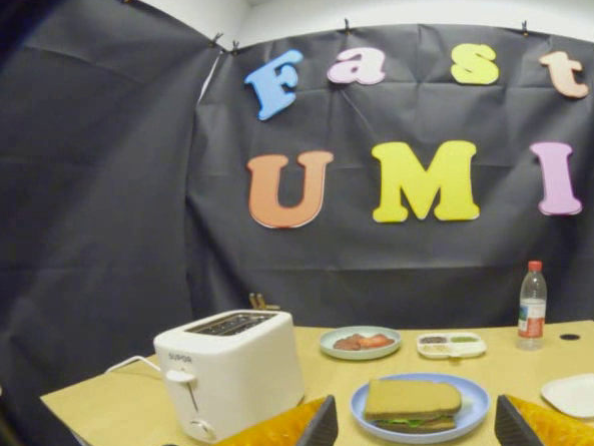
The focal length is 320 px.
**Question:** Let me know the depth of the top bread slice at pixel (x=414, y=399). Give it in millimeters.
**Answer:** Roughly 345 millimeters

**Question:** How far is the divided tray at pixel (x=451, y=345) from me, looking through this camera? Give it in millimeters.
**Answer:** Roughly 617 millimeters

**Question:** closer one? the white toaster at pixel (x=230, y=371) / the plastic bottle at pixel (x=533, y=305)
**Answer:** The white toaster

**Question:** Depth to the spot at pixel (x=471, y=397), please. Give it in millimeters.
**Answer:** Roughly 350 millimeters

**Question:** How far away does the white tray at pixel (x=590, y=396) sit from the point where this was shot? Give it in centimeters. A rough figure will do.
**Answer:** Roughly 25 centimeters

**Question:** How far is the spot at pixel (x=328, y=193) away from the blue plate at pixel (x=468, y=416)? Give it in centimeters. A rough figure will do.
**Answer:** Roughly 92 centimeters

